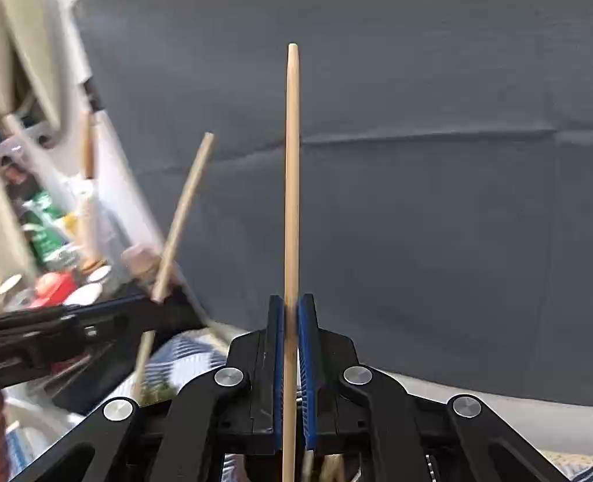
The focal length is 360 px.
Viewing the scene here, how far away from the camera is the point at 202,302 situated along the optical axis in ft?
2.13

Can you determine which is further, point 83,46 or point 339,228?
point 83,46

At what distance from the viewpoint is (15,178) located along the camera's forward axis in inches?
33.91

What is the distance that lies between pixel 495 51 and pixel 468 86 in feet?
0.10

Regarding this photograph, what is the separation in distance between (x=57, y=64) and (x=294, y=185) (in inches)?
26.50

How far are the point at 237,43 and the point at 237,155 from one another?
0.12m

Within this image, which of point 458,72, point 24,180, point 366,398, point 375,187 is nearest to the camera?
point 366,398

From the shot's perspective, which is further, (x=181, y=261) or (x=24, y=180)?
(x=24, y=180)

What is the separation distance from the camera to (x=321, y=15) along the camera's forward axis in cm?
22.6

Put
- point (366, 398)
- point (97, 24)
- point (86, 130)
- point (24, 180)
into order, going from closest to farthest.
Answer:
point (366, 398) → point (97, 24) → point (86, 130) → point (24, 180)

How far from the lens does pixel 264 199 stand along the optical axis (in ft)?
1.24

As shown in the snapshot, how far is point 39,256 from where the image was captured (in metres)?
0.88

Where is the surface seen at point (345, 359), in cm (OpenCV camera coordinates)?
(1.3, 3.2, 9.1)

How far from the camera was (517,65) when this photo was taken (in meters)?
0.17

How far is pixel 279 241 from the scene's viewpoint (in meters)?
0.40

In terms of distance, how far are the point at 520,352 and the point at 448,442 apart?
0.980 ft

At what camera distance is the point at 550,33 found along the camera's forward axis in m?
0.14

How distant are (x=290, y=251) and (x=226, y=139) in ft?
0.86

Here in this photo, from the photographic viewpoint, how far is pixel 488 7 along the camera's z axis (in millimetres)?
160

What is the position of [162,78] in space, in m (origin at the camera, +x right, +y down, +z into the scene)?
(-0.156, -0.188, 0.364)

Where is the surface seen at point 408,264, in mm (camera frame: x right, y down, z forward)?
(101, 22, 312)

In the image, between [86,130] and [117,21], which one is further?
[86,130]

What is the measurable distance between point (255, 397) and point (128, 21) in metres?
0.45
